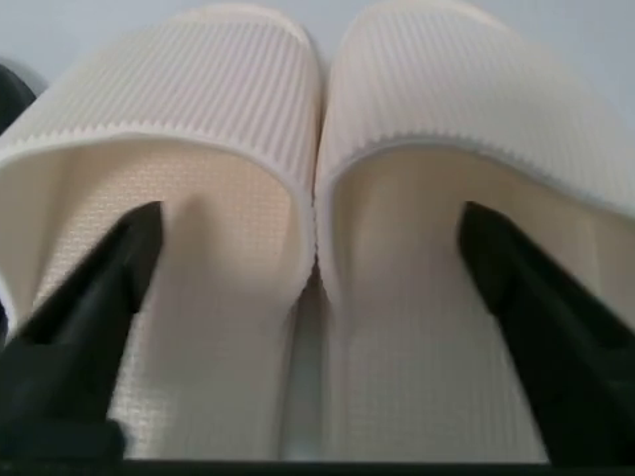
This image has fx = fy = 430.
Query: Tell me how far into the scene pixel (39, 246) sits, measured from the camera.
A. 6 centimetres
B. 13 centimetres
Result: B.
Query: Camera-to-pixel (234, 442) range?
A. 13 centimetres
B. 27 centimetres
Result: A.
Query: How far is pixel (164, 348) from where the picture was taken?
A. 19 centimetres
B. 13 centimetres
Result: B.
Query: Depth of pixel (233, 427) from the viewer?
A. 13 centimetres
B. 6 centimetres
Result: A.
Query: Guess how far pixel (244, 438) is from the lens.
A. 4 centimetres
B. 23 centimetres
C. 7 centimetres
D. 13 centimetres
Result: D.
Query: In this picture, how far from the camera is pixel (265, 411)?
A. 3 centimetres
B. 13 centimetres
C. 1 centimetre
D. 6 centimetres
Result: B.
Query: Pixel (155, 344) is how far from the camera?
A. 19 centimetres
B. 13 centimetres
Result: B.
